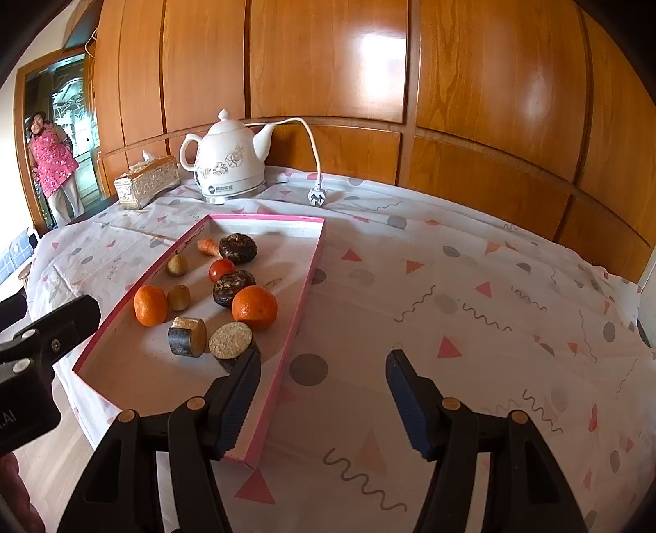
So how far away from us is point (430, 333) in this picture?
[A] 4.5 inches
[B] 9.0 inches
[C] 17.8 inches

B

Quick one: point (334, 324) nearer the lens than point (489, 188)?
[A] No
[B] Yes

B

Find the real distance, not the image one, between point (334, 324) and point (489, 188).
[A] 16.6 inches
[B] 5.4 inches
[C] 11.5 inches
[D] 7.9 inches

A

Is it the case that point (432, 363) is closer to the camera than point (329, 244)?
[A] No
[B] Yes

B

Check whether point (253, 255) lies at a greater depth than point (445, 147).
[A] No
[B] Yes

A

Between point (253, 255) and point (329, 244), what's the distance?
[A] 7.8 inches
[B] 4.1 inches
[C] 2.1 inches

B

